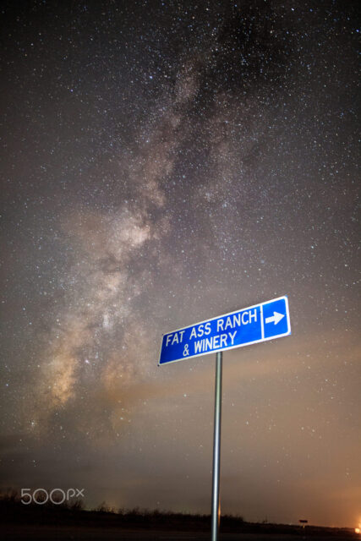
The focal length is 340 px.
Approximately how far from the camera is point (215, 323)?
4879 millimetres

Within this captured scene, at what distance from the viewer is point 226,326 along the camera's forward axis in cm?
469

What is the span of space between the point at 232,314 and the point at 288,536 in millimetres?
30969

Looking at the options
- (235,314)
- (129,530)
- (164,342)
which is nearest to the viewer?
(235,314)

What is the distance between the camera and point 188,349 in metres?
5.06

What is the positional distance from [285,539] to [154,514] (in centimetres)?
1420

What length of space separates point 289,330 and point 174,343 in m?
1.96

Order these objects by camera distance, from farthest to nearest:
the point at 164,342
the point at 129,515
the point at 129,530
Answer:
the point at 129,515
the point at 129,530
the point at 164,342

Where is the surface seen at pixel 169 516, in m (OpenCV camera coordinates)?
(-1.10, 24.56, 33.75)

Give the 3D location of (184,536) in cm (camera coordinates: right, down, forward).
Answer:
(19, 1205, 1534)

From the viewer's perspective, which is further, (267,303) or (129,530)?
(129,530)

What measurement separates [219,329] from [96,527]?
1528 cm

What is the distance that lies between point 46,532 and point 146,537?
4236 millimetres

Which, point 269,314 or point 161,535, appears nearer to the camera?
point 269,314

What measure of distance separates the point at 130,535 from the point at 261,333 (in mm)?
11971

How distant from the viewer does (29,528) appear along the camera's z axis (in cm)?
1106

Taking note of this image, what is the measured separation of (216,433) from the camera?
418cm

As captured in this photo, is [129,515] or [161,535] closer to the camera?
[161,535]

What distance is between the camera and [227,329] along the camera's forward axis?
4660 mm

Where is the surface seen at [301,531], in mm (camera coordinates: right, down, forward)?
(16188, 34924, 45344)

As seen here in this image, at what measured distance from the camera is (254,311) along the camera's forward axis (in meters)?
4.51

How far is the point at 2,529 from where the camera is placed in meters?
10.0

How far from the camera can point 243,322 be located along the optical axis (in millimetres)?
4543
